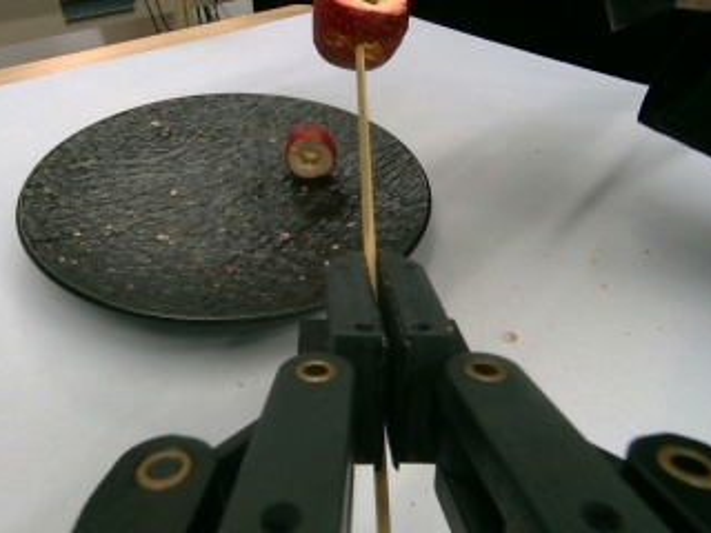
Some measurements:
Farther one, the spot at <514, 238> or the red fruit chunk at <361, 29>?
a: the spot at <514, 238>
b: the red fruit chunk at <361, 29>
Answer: a
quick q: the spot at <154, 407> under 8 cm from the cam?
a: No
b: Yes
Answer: a
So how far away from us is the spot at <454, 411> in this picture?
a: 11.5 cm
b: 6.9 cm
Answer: b
